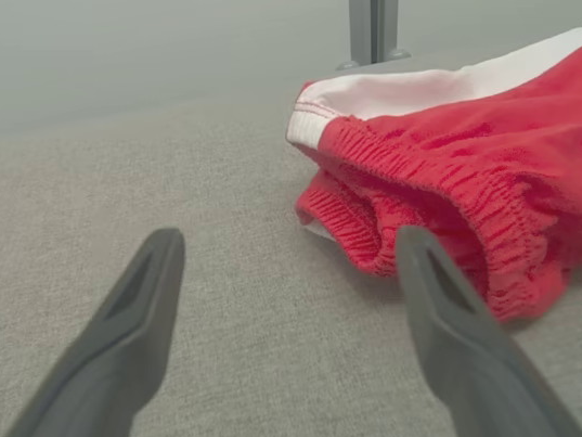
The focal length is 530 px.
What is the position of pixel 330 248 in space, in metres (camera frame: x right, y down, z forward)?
(0.017, 0.013, 0.235)

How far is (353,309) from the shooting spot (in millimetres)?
206

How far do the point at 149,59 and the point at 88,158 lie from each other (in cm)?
36.1

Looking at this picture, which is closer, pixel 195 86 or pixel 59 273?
pixel 59 273

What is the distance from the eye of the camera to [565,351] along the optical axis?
181 mm

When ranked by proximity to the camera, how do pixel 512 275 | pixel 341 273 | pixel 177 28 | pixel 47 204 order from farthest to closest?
pixel 177 28 > pixel 47 204 > pixel 341 273 > pixel 512 275

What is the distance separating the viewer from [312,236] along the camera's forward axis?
242mm

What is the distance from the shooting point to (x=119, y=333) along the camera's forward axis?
76mm

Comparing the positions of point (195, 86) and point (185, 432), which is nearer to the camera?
point (185, 432)

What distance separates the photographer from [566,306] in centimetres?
19.5

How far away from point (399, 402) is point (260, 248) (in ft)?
0.310

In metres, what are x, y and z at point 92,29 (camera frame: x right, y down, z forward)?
(-0.234, -0.223, 0.623)

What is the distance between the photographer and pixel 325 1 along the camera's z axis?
0.665 metres

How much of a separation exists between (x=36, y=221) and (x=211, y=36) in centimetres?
44.2

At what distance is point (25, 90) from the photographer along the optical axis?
64.6 cm

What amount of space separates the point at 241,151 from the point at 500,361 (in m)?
0.256

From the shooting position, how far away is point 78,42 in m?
0.629

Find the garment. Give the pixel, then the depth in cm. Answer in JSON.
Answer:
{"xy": [581, 127], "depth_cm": 20.0}
